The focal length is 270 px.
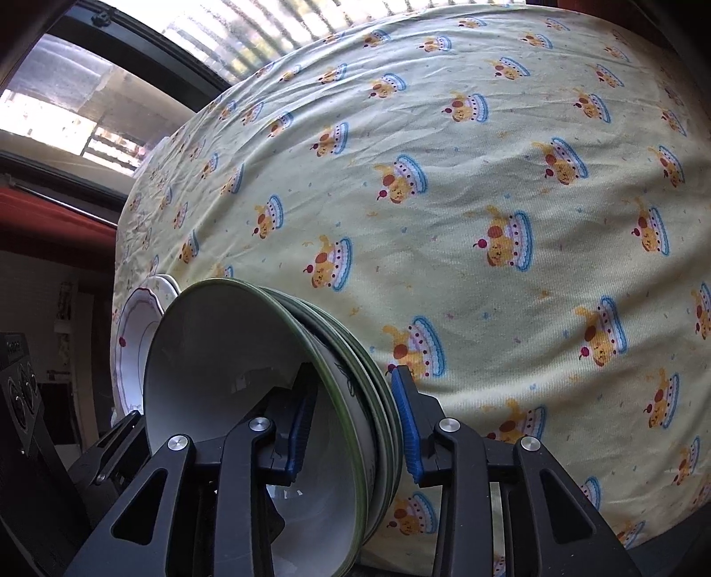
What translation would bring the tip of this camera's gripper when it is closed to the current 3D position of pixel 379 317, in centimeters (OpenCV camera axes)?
(1.5, -2.9, 3.7)

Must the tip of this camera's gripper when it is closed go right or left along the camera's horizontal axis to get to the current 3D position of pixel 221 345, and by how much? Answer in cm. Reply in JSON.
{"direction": "left", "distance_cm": 6.6}

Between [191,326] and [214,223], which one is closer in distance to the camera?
[191,326]

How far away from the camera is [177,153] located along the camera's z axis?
357 millimetres

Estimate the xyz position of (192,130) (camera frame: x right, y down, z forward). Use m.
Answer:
(-0.281, -0.304, 0.345)

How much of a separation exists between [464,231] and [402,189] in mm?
51

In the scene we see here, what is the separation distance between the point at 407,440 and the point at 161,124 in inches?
108.64

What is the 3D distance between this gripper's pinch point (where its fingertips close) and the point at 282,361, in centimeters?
3.6

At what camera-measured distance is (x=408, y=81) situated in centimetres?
18.0

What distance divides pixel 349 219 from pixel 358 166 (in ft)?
0.15

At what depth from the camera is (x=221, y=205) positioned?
0.25 meters

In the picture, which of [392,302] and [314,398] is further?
[392,302]

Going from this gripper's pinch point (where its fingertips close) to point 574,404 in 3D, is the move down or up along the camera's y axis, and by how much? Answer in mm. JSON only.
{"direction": "down", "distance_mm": 20}

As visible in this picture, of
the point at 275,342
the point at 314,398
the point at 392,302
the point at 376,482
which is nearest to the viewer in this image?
the point at 376,482

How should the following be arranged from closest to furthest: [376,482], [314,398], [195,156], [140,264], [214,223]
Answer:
[376,482]
[314,398]
[214,223]
[195,156]
[140,264]

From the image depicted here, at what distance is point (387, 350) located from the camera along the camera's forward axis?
160mm

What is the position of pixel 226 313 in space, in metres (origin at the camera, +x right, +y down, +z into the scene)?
(-0.054, 0.004, 0.109)

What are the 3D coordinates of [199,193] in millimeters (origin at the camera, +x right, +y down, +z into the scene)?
(-192, -139, 282)

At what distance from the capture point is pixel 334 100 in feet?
0.69

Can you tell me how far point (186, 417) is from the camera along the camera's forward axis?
12.1cm

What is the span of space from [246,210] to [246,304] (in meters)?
0.17

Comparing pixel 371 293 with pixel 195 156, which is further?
pixel 195 156

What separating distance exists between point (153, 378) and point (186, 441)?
0.229 ft

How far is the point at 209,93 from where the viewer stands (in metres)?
0.43

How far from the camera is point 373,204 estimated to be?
178 mm

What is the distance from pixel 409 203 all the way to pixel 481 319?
86mm

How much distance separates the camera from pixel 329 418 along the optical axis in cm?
11.9
